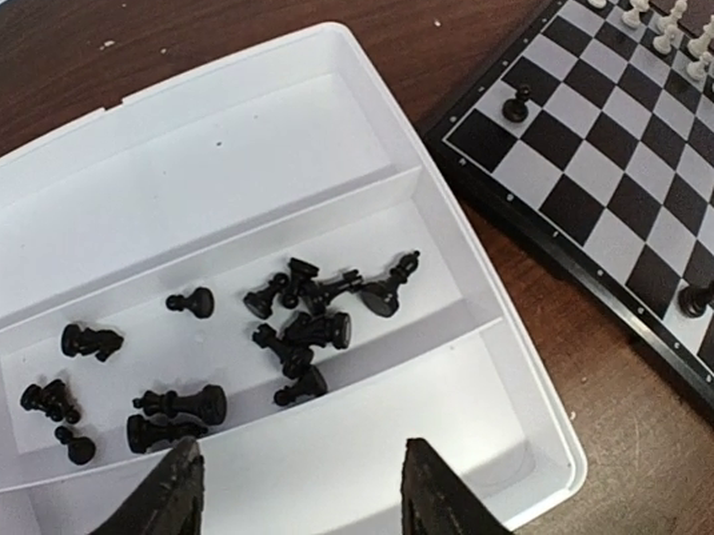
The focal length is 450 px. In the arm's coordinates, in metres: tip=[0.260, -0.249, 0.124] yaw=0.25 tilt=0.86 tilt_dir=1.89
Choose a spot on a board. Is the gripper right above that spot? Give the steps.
Board: pixel (599, 180)
Where the gripper would land: (320, 441)
Error right in the picture ≈ 0.163 m
Error up in the picture ≈ 0.125 m
Picture right, in the arm's axes = (cos(yaw), sin(yaw)) = (cos(0.25), sin(0.25)) = (0.969, 0.247)
Picture up, in the arm's axes = (-sin(yaw), cos(yaw)) = (-0.247, 0.969)
Move = error right × picture right + error up × picture up = 0.163 × (0.969, 0.247) + 0.125 × (-0.247, 0.969) = (0.127, 0.161) m
New position = tip + move = (0.260, -0.249) + (0.127, 0.161) = (0.387, -0.088) m
Distance to move = √(0.127² + 0.161²) = 0.205 m
Lined up (within 0.02 m)? 0.205 ≥ 0.02, so no
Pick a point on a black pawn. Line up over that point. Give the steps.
Black pawn: pixel (199, 302)
Where the gripper would land: (320, 441)
Error right in the picture ≈ -0.057 m
Error up in the picture ≈ 0.065 m
Picture right, in the arm's axes = (cos(yaw), sin(yaw)) = (cos(0.25), sin(0.25)) = (0.969, 0.247)
Picture up, in the arm's axes = (-sin(yaw), cos(yaw)) = (-0.247, 0.969)
Move = error right × picture right + error up × picture up = -0.057 × (0.969, 0.247) + 0.065 × (-0.247, 0.969) = (-0.071, 0.049) m
New position = tip + move = (0.260, -0.249) + (-0.071, 0.049) = (0.189, -0.200) m
Distance to move = √((-0.071)² + 0.049²) = 0.086 m
Already lined up (within 0.02 m)? 0.086 ≥ 0.02, so no
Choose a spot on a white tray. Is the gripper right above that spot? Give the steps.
White tray: pixel (274, 154)
Where the gripper would land: (320, 441)
Error right in the picture ≈ -0.024 m
Error up in the picture ≈ 0.155 m
Picture right, in the arm's axes = (cos(yaw), sin(yaw)) = (cos(0.25), sin(0.25)) = (0.969, 0.247)
Picture up, in the arm's axes = (-sin(yaw), cos(yaw)) = (-0.247, 0.969)
Move = error right × picture right + error up × picture up = -0.024 × (0.969, 0.247) + 0.155 × (-0.247, 0.969) = (-0.062, 0.144) m
New position = tip + move = (0.260, -0.249) + (-0.062, 0.144) = (0.198, -0.105) m
Distance to move = √((-0.062)² + 0.144²) = 0.157 m
Lined up (within 0.02 m)? 0.157 ≥ 0.02, so no
